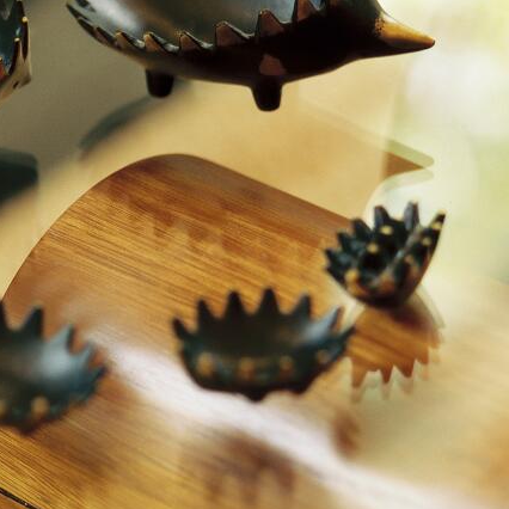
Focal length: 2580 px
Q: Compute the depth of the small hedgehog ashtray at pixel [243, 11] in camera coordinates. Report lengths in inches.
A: Somewhere near 29.6in.
